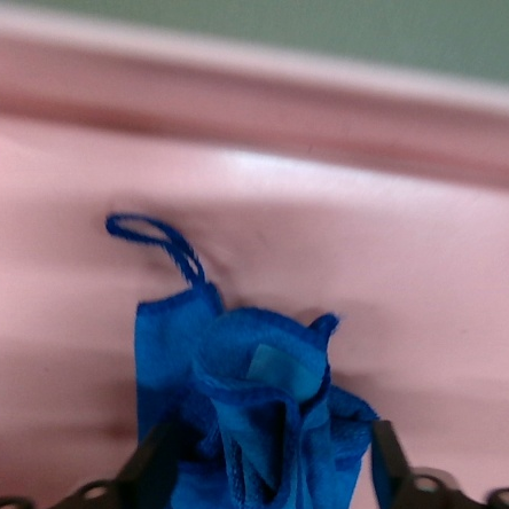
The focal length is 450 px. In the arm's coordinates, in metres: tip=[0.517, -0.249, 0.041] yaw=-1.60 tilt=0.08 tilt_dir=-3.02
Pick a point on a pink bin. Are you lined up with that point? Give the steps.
Pink bin: at (448, 298)
Going straight down, the gripper lands at: (272, 438)
Gap right in the image: about 0.080 m
Gap up in the image: about 0.039 m
Image right, in the arm's axes = (cos(yaw), sin(yaw)) = (cos(-1.60), sin(-1.60)) = (-0.029, -1.000)
Image up, in the arm's axes = (-sin(yaw), cos(yaw)) = (1.000, -0.029)
Move = gap right * image right + gap up * image up = 0.080 * (-0.029, -1.000) + 0.039 * (1.000, -0.029) = (0.037, -0.081) m
Target = tip + move = (0.517, -0.249) + (0.037, -0.081) = (0.554, -0.330) m
Length of the move = sqrt(0.037^2 + (-0.081)^2) = 0.089 m
Lined up (within 0.02 m)? 0.089 >= 0.02, so no
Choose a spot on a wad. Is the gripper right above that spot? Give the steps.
Wad: at (253, 378)
Going straight down, the gripper lands at: (272, 438)
Gap right in the image: about -0.006 m
Gap up in the image: about 0.024 m
Image right, in the arm's axes = (cos(yaw), sin(yaw)) = (cos(-1.60), sin(-1.60)) = (-0.029, -1.000)
Image up, in the arm's axes = (-sin(yaw), cos(yaw)) = (1.000, -0.029)
Move = gap right * image right + gap up * image up = -0.006 * (-0.029, -1.000) + 0.024 * (1.000, -0.029) = (0.024, 0.005) m
Target = tip + move = (0.517, -0.249) + (0.024, 0.005) = (0.541, -0.244) m
Length of the move = sqrt(0.024^2 + 0.005^2) = 0.025 m
Lined up (within 0.02 m)? 0.025 >= 0.02, so no
